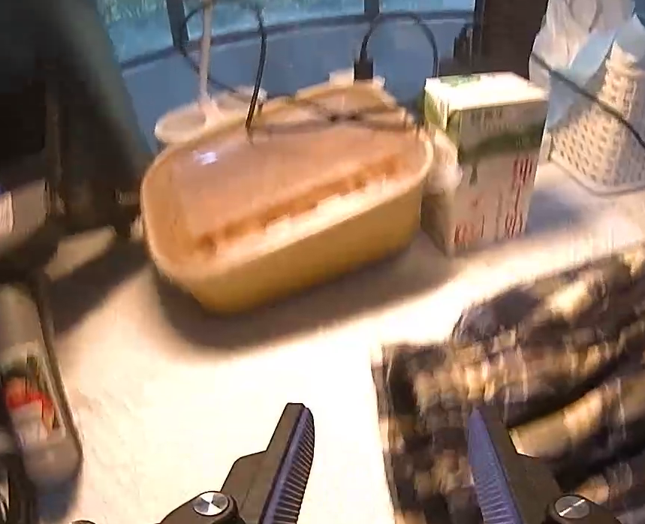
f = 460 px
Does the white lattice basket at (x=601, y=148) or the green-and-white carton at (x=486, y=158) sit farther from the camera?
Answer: white lattice basket
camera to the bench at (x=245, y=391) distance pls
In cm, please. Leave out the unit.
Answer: 22
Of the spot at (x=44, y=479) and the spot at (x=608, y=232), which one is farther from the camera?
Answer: spot at (x=608, y=232)
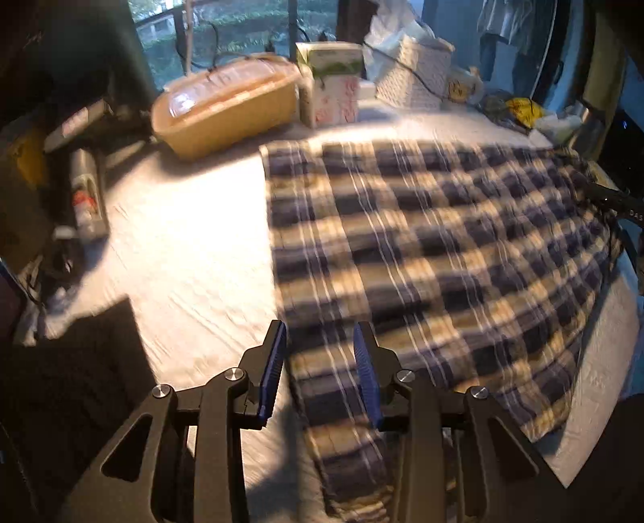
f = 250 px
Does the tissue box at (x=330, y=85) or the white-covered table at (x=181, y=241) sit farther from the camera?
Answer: tissue box
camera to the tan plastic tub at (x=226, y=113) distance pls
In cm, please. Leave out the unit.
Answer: 19
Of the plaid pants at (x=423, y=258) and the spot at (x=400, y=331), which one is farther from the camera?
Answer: plaid pants at (x=423, y=258)
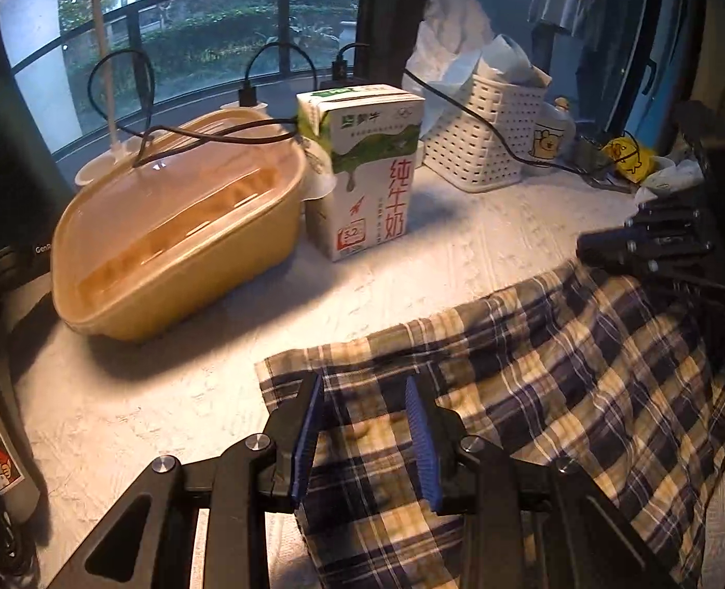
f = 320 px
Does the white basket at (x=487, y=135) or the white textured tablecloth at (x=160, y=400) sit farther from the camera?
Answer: white basket
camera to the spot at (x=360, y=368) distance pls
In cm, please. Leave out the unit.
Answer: 14
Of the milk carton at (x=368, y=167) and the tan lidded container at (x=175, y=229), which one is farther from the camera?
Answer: milk carton
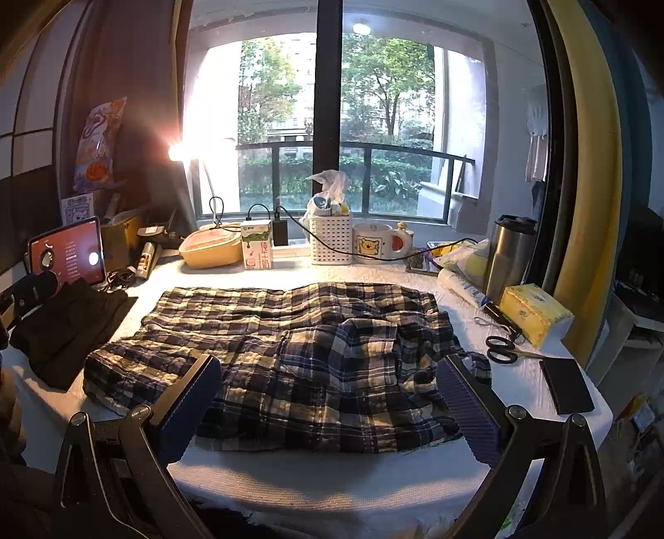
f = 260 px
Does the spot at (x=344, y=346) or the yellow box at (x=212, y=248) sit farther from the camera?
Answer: yellow box at (x=212, y=248)
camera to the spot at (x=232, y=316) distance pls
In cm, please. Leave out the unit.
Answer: 39
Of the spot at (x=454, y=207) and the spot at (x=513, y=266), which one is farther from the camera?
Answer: spot at (x=454, y=207)
